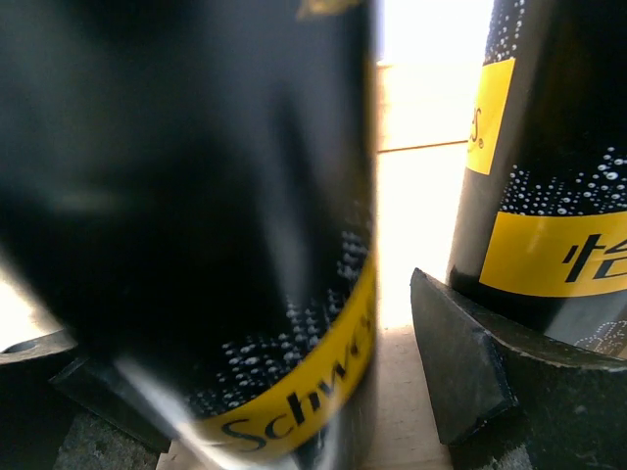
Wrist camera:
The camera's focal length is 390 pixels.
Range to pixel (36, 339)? approximately 8.2 centimeters
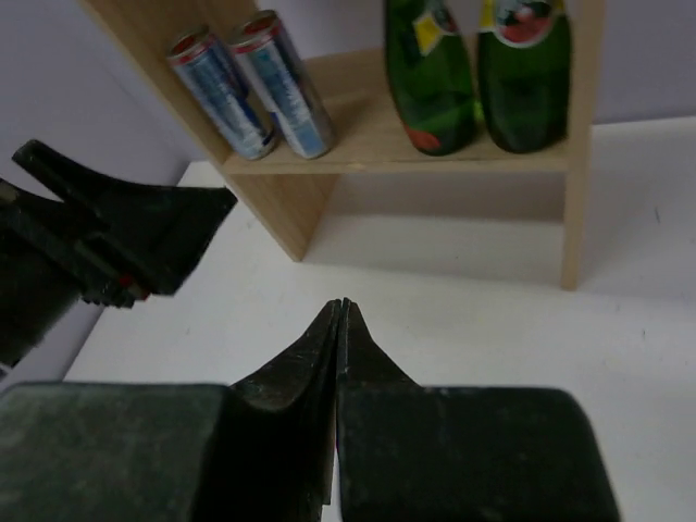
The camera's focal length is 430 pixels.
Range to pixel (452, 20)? approximately 31.5 centimeters
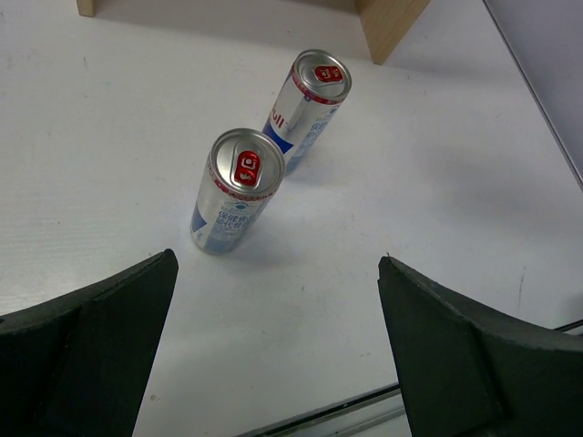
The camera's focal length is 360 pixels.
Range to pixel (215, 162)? approximately 23.0 centimeters
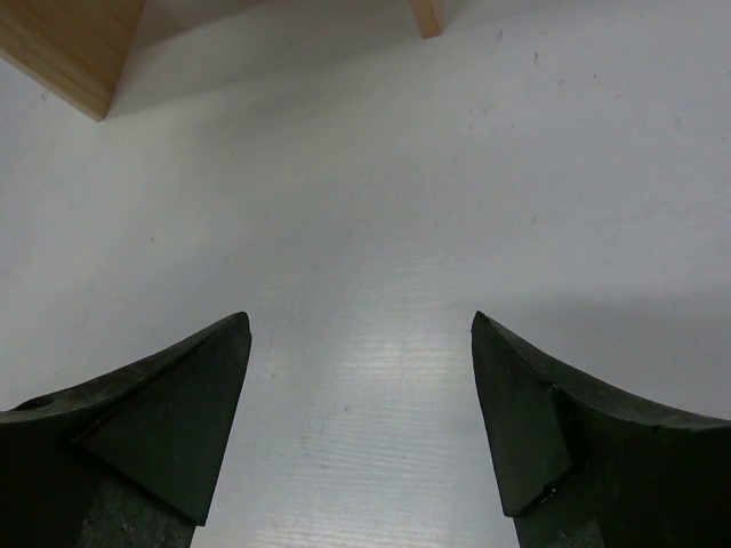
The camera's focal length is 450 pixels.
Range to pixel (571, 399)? approximately 8.0 centimeters
